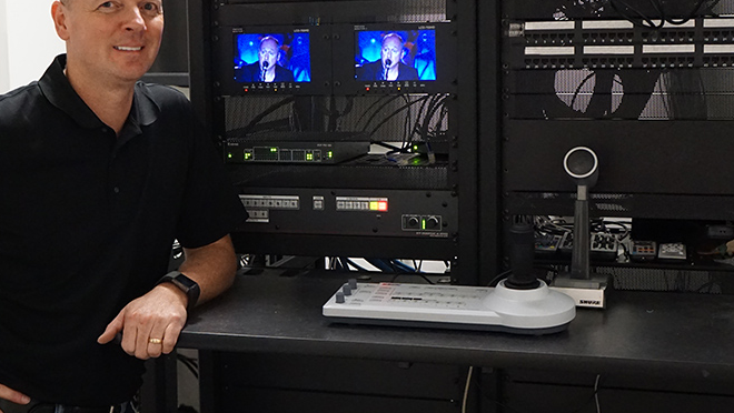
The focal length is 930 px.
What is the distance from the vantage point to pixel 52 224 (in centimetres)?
179

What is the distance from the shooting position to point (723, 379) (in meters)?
1.45

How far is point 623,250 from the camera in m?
2.01

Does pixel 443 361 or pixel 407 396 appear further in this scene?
pixel 407 396

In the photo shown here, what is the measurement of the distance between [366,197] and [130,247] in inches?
20.7

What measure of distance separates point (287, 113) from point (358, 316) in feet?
2.01

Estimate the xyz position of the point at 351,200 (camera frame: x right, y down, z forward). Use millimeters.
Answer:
(-33, -14, 2058)

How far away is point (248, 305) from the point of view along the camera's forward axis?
1.81m

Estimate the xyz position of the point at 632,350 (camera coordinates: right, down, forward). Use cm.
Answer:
(43, 23, 153)

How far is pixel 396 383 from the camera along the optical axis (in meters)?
2.12

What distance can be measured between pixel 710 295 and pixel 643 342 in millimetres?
382

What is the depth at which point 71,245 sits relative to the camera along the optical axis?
70.8 inches

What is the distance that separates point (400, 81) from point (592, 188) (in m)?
0.46

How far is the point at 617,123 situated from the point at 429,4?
460 mm

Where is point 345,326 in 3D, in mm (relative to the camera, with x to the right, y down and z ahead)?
(-39, 213, 1661)

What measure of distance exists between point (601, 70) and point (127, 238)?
39.7 inches

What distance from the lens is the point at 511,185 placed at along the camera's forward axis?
1.99 m

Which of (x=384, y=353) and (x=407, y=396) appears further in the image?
(x=407, y=396)

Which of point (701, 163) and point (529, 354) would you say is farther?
point (701, 163)

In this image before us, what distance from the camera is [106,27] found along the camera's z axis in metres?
1.83

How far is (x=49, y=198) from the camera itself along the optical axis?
179cm
